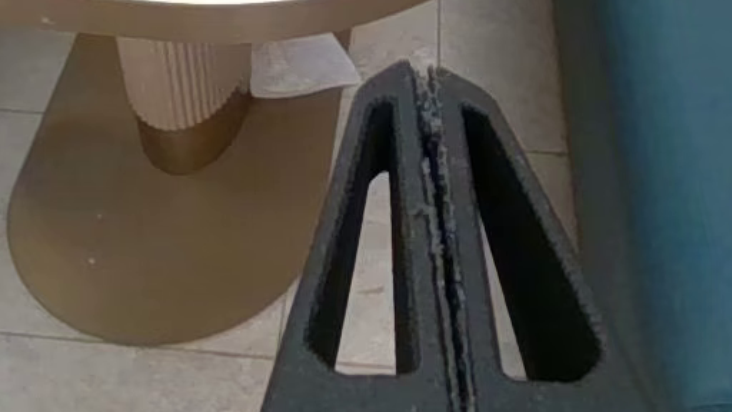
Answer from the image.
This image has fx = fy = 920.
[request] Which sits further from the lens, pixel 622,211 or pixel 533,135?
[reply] Pixel 533,135, by depth.
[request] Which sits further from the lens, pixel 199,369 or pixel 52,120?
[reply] Pixel 52,120, by depth.
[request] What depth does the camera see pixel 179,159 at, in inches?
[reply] 46.1 in or so.
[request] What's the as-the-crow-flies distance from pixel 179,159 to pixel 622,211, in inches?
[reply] That's roughly 24.6 in.
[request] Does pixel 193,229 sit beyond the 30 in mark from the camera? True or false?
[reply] true
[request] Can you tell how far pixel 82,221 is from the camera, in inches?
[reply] The camera is 44.7 in from pixel 82,221.
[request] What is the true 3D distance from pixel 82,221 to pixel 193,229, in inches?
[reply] 5.5 in or so.
